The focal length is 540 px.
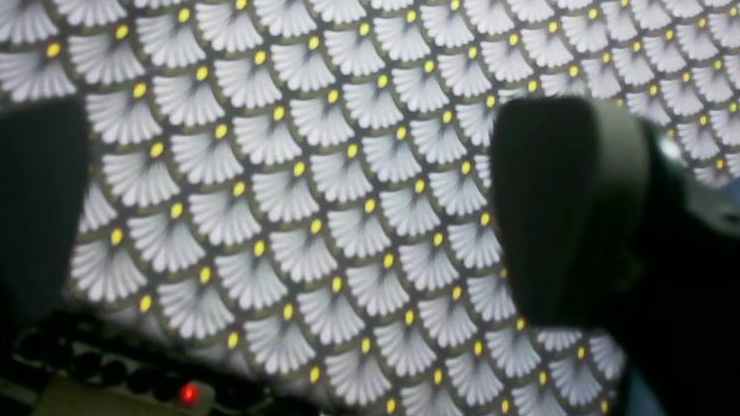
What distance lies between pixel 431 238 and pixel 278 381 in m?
0.096

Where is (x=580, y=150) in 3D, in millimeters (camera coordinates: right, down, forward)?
(27, -8, 76)

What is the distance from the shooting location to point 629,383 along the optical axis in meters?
0.306

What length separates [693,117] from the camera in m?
0.348

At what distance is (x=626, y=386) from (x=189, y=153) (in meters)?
0.250

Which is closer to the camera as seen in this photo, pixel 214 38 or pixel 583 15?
pixel 214 38

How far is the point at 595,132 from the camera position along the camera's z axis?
7.3cm

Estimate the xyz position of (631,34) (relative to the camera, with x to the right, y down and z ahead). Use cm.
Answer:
(15.1, -10.2, 33.3)

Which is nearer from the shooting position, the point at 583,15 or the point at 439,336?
the point at 439,336

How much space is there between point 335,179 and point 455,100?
77mm

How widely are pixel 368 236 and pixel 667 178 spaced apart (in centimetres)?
18.6

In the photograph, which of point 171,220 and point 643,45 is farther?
point 643,45

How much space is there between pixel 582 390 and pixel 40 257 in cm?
27.9

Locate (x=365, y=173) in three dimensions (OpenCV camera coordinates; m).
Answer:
(-0.003, -0.017, 0.256)

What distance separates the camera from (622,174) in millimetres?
72

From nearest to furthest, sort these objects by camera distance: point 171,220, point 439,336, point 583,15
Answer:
1. point 171,220
2. point 439,336
3. point 583,15

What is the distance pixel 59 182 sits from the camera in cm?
8.3

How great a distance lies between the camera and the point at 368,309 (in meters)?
0.251

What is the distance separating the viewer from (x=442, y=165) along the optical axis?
0.273 m

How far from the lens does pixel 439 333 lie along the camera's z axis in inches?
10.41

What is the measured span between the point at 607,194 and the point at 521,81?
23.9cm

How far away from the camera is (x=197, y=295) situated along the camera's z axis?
220 mm

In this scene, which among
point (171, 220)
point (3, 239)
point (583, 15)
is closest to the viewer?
point (3, 239)
